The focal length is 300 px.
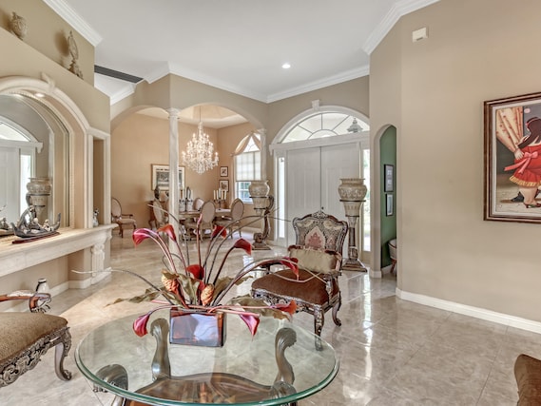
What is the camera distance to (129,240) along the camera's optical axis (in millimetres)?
7798

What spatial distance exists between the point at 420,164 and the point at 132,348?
3.43 metres

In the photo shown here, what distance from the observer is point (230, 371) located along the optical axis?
152 centimetres

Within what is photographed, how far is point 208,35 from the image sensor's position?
429 centimetres

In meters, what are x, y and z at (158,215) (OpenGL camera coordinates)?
(-2.74, -0.30, -7.27)

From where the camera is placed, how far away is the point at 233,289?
4.06 metres

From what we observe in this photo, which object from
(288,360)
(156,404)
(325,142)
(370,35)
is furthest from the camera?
(325,142)

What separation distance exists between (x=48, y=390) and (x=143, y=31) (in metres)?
4.25

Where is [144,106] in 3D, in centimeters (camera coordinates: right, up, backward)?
(-250, 191, -593)

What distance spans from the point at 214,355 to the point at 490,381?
6.36 feet

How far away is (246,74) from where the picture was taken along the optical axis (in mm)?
5724

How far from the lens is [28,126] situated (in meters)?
3.26

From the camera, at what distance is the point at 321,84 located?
6.09 m

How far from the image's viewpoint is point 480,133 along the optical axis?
10.5 feet

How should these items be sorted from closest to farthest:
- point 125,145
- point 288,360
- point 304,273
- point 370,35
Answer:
point 288,360 < point 304,273 < point 370,35 < point 125,145

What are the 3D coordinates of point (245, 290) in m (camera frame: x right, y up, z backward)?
(-0.34, -1.19, -4.10)

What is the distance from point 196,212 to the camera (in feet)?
26.4

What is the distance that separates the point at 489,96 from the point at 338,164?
9.82ft

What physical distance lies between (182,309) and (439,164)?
3212mm

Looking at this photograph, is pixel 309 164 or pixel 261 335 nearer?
pixel 261 335

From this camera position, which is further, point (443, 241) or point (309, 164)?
point (309, 164)

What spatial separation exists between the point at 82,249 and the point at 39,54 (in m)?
2.31

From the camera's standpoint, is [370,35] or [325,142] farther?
[325,142]
